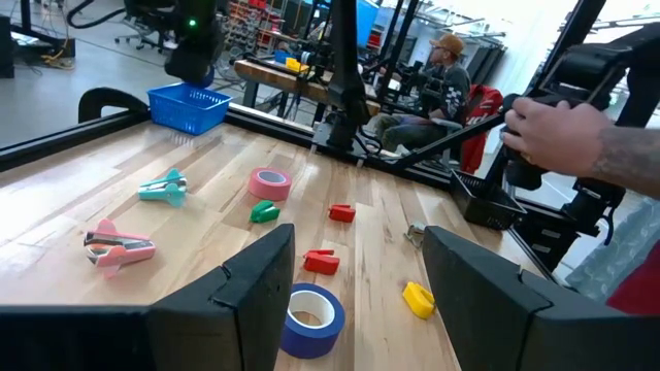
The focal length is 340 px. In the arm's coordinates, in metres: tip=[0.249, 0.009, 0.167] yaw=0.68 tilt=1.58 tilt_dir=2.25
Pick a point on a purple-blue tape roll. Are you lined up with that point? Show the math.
Purple-blue tape roll: at (307, 340)
Going straight down, the gripper lands: below the image
Offset right in the image ≈ 0.014 m
Offset up in the image ≈ 0.120 m
Image right, in the arm's axes = (cos(yaw), sin(yaw)) = (cos(0.68), sin(0.68)) = (0.778, 0.629)
Image up, in the arm's axes = (-sin(yaw), cos(yaw)) = (-0.629, 0.778)
Move = offset right × image right + offset up × image up = 0.014 × (0.778, 0.629) + 0.120 × (-0.629, 0.778) = (-0.065, 0.102) m
Target = tip + move = (0.249, 0.009) + (-0.065, 0.102) = (0.184, 0.111) m
Length of the move = √((-0.065)² + 0.102²) = 0.121 m
Lined up (within 0.02 m)? 0.121 ≥ 0.02, so no
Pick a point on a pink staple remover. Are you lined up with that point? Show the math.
Pink staple remover: at (118, 248)
Going straight down, the gripper lands: below the image
Offset right in the image ≈ -0.169 m
Offset up in the image ≈ 0.170 m
Image right, in the arm's axes = (cos(yaw), sin(yaw)) = (cos(0.68), sin(0.68)) = (0.778, 0.629)
Image up, in the arm's axes = (-sin(yaw), cos(yaw)) = (-0.629, 0.778)
Move = offset right × image right + offset up × image up = -0.169 × (0.778, 0.629) + 0.170 × (-0.629, 0.778) = (-0.238, 0.026) m
Target = tip + move = (0.249, 0.009) + (-0.238, 0.026) = (0.011, 0.035) m
Length of the move = √((-0.238)² + 0.026²) = 0.239 m
Lined up (within 0.02 m)? 0.239 ≥ 0.02, so no
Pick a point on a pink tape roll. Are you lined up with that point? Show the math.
Pink tape roll: at (269, 186)
Going straight down, the gripper lands: below the image
Offset right in the image ≈ -0.068 m
Offset up in the image ≈ 0.372 m
Image right, in the arm's axes = (cos(yaw), sin(yaw)) = (cos(0.68), sin(0.68)) = (0.778, 0.629)
Image up, in the arm's axes = (-sin(yaw), cos(yaw)) = (-0.629, 0.778)
Move = offset right × image right + offset up × image up = -0.068 × (0.778, 0.629) + 0.372 × (-0.629, 0.778) = (-0.287, 0.247) m
Target = tip + move = (0.249, 0.009) + (-0.287, 0.247) = (-0.038, 0.256) m
Length of the move = √((-0.287)² + 0.247²) = 0.379 m
Lined up (within 0.02 m)? 0.379 ≥ 0.02, so no
